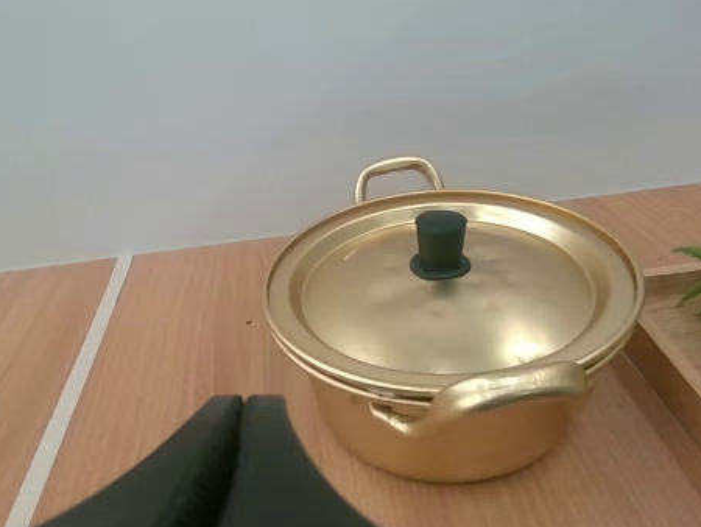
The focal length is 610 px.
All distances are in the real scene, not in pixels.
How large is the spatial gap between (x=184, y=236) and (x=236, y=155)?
82 mm

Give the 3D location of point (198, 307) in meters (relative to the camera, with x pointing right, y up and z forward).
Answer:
(-0.105, -0.031, 0.416)

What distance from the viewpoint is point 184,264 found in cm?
47.1

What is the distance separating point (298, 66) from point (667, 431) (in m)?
0.320

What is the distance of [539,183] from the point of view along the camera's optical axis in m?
0.495

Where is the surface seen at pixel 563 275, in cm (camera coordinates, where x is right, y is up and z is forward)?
(9.6, -0.5, 28.1)

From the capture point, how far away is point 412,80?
0.446 metres

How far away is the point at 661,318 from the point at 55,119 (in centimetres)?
42.1

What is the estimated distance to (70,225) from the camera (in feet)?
1.554

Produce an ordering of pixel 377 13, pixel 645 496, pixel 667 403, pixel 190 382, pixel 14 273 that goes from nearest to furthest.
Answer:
pixel 645 496 → pixel 667 403 → pixel 190 382 → pixel 377 13 → pixel 14 273

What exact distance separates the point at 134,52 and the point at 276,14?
0.333 ft

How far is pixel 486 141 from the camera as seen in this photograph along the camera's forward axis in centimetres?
47.4

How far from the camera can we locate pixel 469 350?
242mm

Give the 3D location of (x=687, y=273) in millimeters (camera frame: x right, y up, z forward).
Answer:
(194, -6, 360)

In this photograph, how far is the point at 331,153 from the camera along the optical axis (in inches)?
18.36

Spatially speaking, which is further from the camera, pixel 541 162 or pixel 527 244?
pixel 541 162

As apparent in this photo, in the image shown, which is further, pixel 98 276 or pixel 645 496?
pixel 98 276

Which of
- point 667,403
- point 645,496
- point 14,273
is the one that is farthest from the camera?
point 14,273

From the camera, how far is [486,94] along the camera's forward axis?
45.6cm

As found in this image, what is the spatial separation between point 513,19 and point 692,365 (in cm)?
26.3

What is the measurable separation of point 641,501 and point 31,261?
45.9cm

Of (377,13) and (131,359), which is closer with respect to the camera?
(131,359)

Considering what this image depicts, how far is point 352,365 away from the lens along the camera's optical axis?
24.4 centimetres
